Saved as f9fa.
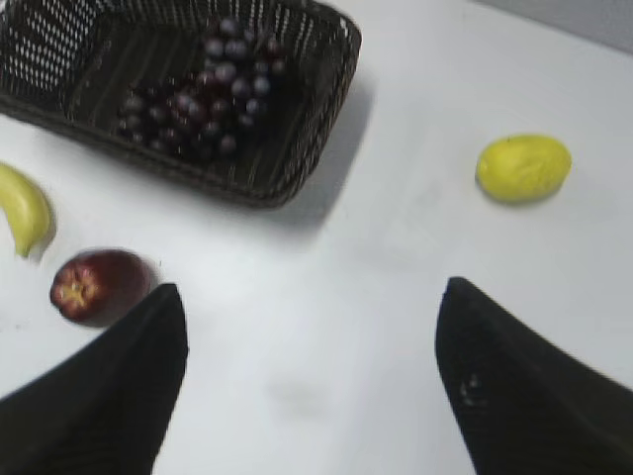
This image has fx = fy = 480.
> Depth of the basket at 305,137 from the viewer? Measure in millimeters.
412
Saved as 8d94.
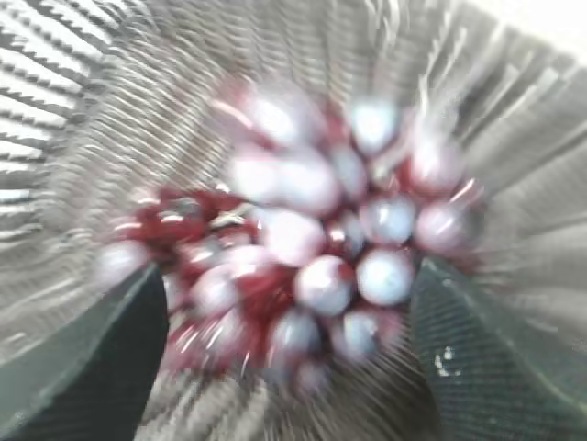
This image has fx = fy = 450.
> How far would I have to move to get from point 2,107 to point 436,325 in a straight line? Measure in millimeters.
270
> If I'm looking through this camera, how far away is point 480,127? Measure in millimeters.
182
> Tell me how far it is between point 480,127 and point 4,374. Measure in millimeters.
173
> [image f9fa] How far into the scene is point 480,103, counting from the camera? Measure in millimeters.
502
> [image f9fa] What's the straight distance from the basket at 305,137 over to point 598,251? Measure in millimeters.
301
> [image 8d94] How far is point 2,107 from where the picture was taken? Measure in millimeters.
262
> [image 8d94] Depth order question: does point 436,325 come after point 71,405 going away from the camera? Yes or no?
yes
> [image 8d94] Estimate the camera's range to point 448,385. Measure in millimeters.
98
